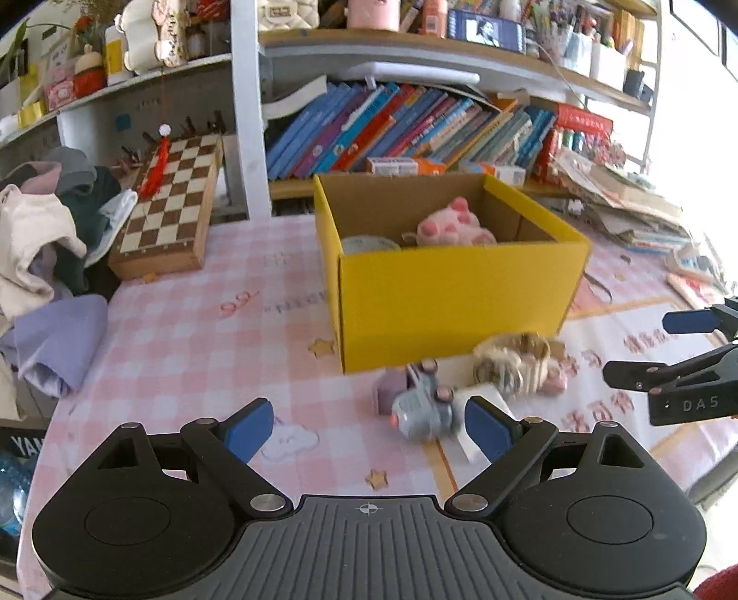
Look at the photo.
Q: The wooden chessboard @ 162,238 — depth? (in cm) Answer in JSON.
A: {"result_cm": 40}
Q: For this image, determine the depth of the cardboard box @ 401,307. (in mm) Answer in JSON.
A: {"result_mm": 264}
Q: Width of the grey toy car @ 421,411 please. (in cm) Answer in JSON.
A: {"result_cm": 4}
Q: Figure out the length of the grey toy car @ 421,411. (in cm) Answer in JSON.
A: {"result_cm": 6}
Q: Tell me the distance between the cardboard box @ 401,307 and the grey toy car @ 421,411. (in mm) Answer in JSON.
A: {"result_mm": 81}
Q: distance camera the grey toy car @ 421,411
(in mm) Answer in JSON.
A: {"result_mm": 230}
